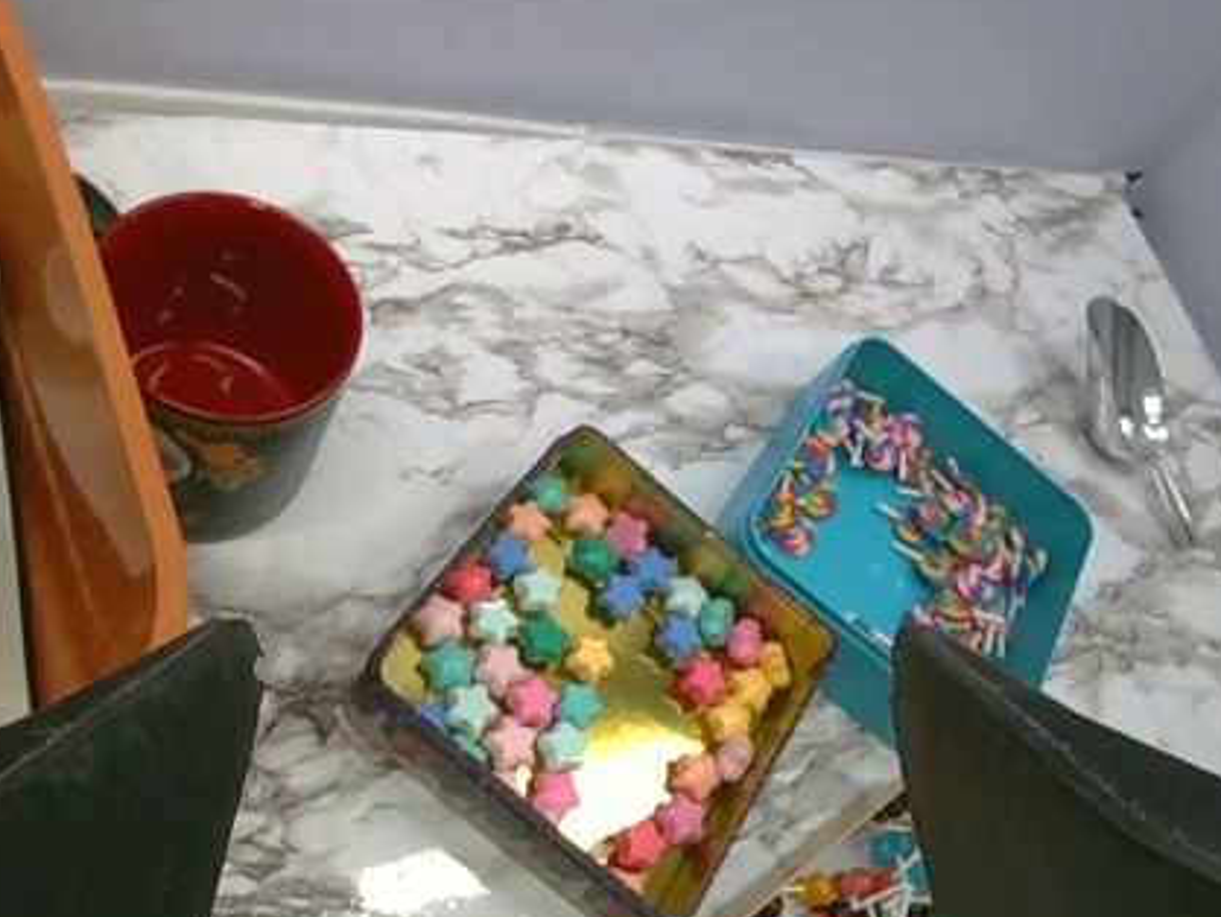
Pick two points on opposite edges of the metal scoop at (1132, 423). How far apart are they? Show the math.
Actual size ≈ 5.3 cm
Endpoints: (1088, 433), (1165, 416)
Apparent size = sqrt((1165 - 1088)^2 + (433 - 416)^2) = 79 px
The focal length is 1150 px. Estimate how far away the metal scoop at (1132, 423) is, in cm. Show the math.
Depth = focal length * actual size / apparent size = 1150 * 5.3 / 79 = 77.2 cm
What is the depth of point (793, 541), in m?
0.634
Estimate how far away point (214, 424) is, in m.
0.414
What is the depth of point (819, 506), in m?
0.654
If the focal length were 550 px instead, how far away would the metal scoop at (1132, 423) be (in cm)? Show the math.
Depth = focal length * actual size / apparent size = 550 * 5.3 / 79 = 36.9 cm
